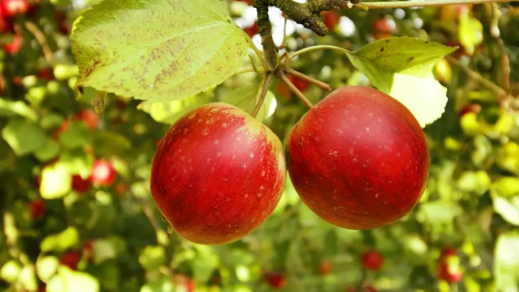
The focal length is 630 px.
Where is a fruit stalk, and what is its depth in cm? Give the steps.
Position in the image: (262, 93)
Edges: (254, 117), (270, 72)
Size in the image = √((270 − 254)² + (117 − 72)²) = 48 px
Actual size ≈ 2.5 cm
Depth = focal length × actual size / size in the image = 630 × 2.5 / 48 = 32.8 cm
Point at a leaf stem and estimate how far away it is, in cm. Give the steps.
Position in the image: (319, 48)
Edges: (290, 54), (351, 51)
Size in the image = √((351 − 290)² + (54 − 51)²) = 61 px
Actual size ≈ 3.4 cm
Depth = focal length × actual size / size in the image = 630 × 3.4 / 61 = 35.1 cm
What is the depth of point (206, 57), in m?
0.27
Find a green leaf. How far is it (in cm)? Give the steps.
Position in the image: (397, 60)
Edges: (354, 65), (454, 49)
Size in the image = √((454 − 354)² + (65 − 49)²) = 101 px
Actual size ≈ 5.3 cm
Depth = focal length × actual size / size in the image = 630 × 5.3 / 101 = 33.1 cm
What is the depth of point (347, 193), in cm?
30.6
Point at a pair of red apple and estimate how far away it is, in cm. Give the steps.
Position in the image: (323, 165)
Edges: (150, 182), (427, 150)
Size in the image = √((427 − 150)² + (182 − 150)²) = 279 px
Actual size ≈ 13.4 cm
Depth = focal length × actual size / size in the image = 630 × 13.4 / 279 = 30.3 cm
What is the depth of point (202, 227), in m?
0.30
